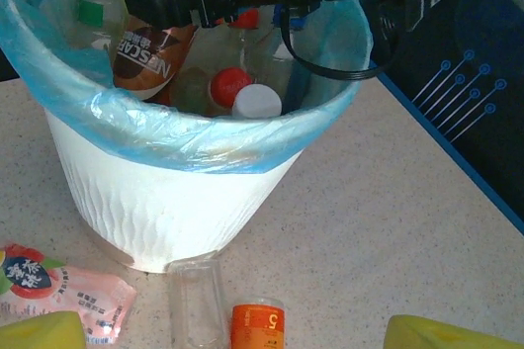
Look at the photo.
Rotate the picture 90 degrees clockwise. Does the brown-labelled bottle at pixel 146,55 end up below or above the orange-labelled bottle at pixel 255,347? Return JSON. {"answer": "above"}
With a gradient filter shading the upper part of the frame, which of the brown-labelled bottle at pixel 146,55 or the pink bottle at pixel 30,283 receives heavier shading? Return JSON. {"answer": "the brown-labelled bottle"}
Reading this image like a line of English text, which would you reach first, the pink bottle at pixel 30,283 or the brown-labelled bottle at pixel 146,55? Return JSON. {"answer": "the pink bottle"}
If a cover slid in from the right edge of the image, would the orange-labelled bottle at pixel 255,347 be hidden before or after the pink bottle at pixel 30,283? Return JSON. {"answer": "before"}
